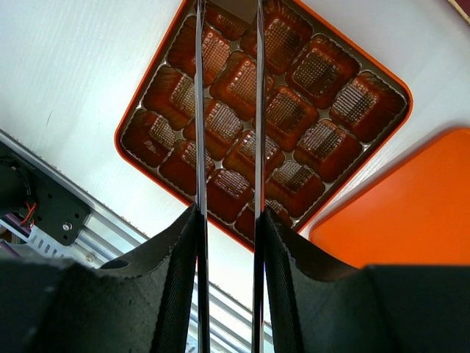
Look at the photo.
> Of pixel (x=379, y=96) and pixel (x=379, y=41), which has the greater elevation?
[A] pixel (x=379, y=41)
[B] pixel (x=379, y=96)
[B] pixel (x=379, y=96)
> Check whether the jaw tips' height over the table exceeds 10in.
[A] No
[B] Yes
[A] No
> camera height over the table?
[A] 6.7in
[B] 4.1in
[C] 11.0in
[C] 11.0in
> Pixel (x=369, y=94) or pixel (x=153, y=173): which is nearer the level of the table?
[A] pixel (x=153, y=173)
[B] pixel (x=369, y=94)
[B] pixel (x=369, y=94)
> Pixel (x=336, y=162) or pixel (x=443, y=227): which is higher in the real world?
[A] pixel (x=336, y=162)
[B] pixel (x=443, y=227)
[A] pixel (x=336, y=162)
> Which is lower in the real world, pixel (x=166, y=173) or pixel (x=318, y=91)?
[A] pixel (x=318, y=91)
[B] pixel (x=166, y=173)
[A] pixel (x=318, y=91)
